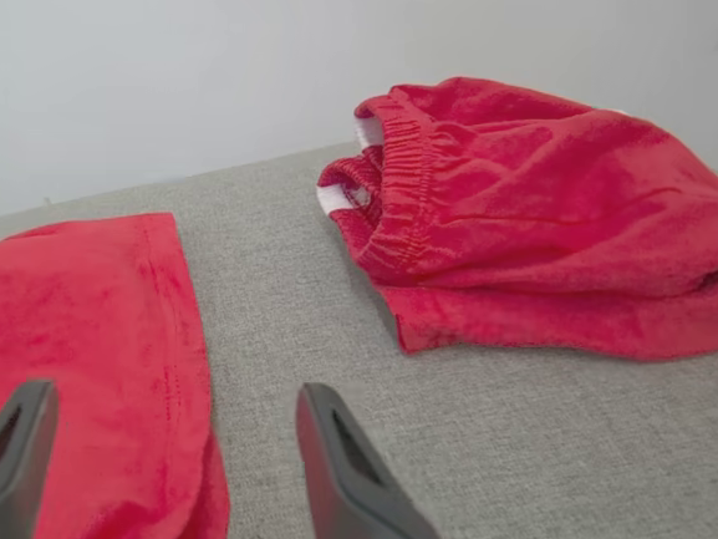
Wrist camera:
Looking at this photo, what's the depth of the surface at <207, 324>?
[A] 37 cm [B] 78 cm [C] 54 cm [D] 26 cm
D
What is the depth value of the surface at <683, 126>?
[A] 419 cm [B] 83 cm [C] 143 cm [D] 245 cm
B
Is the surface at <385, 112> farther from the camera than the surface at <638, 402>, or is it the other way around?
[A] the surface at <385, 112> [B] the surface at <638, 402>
A
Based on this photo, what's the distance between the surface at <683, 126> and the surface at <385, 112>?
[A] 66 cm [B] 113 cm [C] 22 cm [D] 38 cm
A
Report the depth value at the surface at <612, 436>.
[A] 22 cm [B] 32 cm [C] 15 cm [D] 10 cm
A
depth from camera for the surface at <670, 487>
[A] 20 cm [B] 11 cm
A
